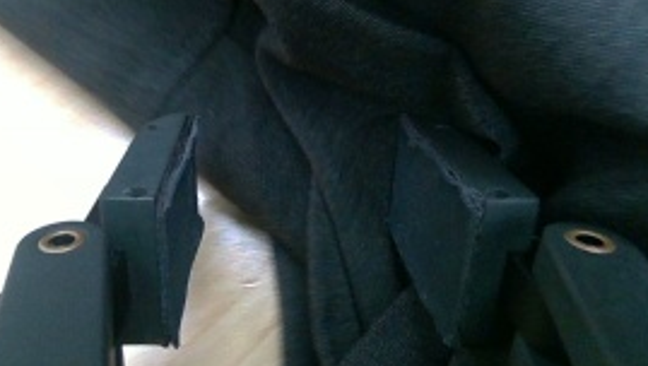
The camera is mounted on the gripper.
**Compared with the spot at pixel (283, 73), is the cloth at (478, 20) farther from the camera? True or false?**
False

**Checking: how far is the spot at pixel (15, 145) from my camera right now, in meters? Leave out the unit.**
0.123

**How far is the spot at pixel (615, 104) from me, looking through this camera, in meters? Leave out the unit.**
0.078

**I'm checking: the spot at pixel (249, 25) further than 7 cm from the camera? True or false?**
True

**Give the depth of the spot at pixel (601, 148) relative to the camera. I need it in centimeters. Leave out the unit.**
8.4

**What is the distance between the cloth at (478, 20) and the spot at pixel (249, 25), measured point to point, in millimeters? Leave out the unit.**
58

